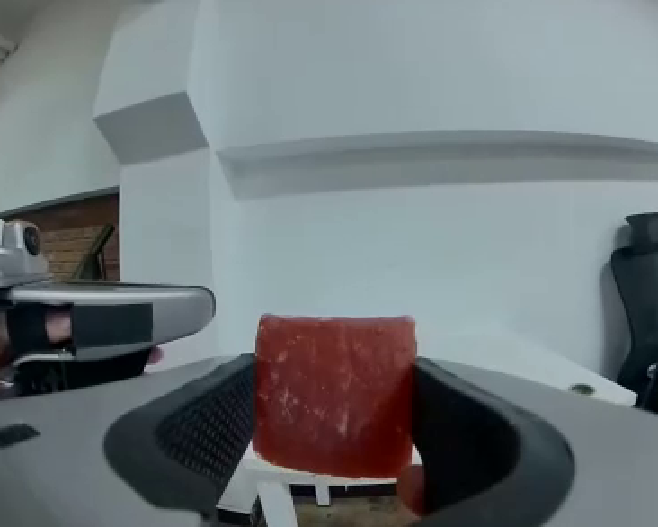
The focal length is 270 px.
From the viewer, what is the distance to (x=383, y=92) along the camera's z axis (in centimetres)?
78.8

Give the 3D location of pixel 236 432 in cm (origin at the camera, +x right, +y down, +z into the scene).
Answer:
(-3.6, 6.7, 9.8)

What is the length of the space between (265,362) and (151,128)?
1003mm

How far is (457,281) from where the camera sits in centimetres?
95.6

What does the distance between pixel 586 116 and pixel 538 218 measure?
1.534 feet

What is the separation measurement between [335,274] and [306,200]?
297mm

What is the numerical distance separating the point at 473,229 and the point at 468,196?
12.5 cm

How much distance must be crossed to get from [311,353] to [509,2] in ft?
4.89

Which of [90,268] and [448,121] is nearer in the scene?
[448,121]

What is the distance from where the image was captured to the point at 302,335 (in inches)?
4.32

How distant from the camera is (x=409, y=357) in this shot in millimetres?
104

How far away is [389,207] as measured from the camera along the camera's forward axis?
38.13 inches

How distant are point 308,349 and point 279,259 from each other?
0.93 metres

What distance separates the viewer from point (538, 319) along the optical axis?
0.93m

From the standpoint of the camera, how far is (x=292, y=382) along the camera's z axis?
10.9cm

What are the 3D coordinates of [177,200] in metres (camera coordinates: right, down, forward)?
(-0.528, -0.205, 0.859)

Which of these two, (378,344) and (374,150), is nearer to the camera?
(378,344)

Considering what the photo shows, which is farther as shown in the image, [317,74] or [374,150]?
[374,150]

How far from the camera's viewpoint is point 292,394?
0.11m

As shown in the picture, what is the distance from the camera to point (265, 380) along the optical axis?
4.39 inches

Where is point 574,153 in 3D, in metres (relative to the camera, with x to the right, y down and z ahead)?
(1.072, -0.442, 0.862)
